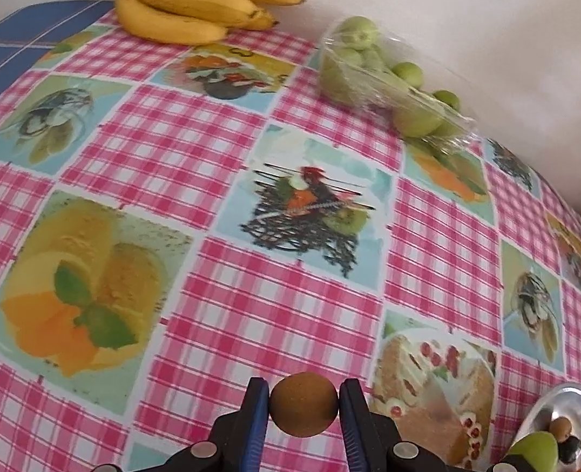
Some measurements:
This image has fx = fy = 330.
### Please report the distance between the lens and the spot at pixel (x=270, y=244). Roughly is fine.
Its depth is about 8 inches.

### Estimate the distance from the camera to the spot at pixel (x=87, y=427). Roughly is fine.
About 5 inches from the camera.

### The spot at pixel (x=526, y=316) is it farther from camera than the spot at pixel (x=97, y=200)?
Yes.

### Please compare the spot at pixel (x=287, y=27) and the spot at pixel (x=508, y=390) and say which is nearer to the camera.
The nearer one is the spot at pixel (x=508, y=390).

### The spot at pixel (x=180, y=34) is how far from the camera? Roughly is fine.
The depth is 12 inches.

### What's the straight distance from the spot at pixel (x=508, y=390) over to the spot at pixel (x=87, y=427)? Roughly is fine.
That's roughly 12 inches.

